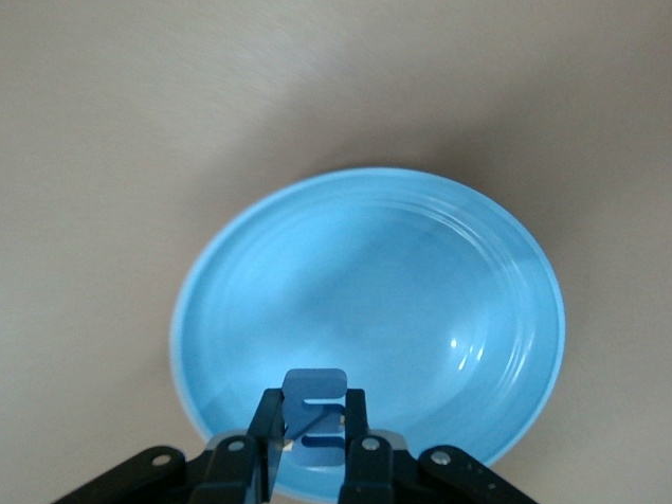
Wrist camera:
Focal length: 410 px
In terms of depth, which comes first from the camera: the point at x=181, y=96 or the point at x=431, y=416? Tell me briefly.
The point at x=181, y=96 is closest.
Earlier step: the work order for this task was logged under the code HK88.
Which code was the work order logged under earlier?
The work order was logged under HK88.
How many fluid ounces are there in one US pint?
16 US fluid ounces
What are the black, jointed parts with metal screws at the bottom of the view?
They are the arms of the robot's gripper.
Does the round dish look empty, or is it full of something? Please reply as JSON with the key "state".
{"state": "empty"}
How far is the blue plate at x=367, y=306 from the point at x=576, y=315? Tell me briefly.
The distance is about 12.0 cm.
Along the viewing direction, how far away is the blue plate at x=367, y=306? Tell me briefly.
Roughly 21.7 cm.
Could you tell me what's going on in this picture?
A round, light blue plate rests on a plain beige surface, seen from above. The black arms of a gripper reach in from the bottom edge, over the near part of the plate. Nothing else is sitting on the surface in view.
